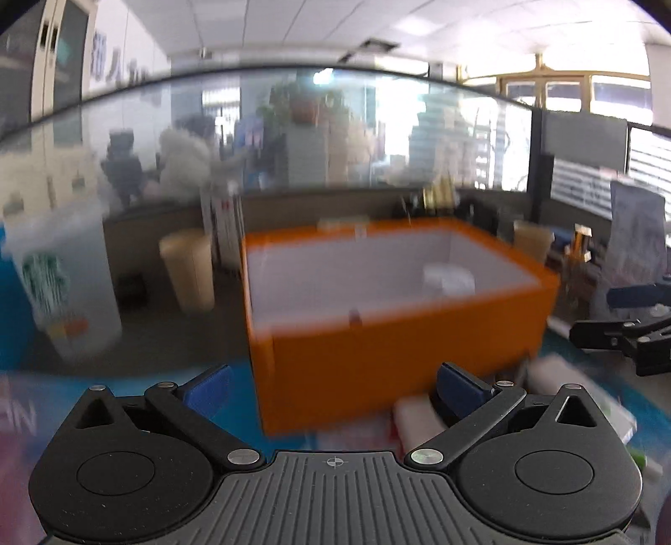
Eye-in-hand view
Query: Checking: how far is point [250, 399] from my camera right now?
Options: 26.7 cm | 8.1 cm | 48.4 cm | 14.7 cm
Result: 26.7 cm
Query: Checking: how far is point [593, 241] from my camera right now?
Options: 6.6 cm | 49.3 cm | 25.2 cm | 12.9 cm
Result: 49.3 cm
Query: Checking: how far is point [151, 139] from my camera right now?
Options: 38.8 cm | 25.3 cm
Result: 38.8 cm
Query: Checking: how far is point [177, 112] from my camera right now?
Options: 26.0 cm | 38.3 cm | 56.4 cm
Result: 38.3 cm
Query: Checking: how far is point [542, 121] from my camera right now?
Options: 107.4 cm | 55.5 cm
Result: 55.5 cm
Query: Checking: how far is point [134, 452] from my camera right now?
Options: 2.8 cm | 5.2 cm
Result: 5.2 cm
